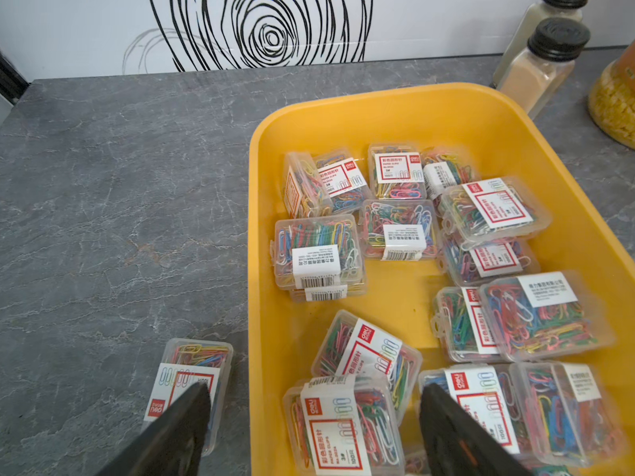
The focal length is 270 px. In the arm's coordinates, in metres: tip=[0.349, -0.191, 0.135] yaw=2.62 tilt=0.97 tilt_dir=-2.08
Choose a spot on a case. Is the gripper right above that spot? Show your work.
Case: pixel (343, 424)
Where the gripper would land: (317, 393)
Gap right in the image ≈ 0.016 m
Gap up in the image ≈ -0.015 m
Image right, in the arm's axes = (cos(yaw), sin(yaw)) = (cos(2.62), sin(2.62)) = (-0.867, 0.498)
Image up, in the arm's axes = (-sin(yaw), cos(yaw)) = (-0.498, -0.867)
Move = gap right × image right + gap up × image up = 0.016 × (-0.867, 0.498) + (-0.015) × (-0.498, -0.867) = (-0.006, 0.021) m
Target = tip + move = (0.349, -0.191) + (-0.006, 0.021) = (0.343, -0.170) m
Length of the move = √((-0.006)² + 0.021²) = 0.022 m
Lined up (within 0.02 m)? 0.022 ≥ 0.02, so no
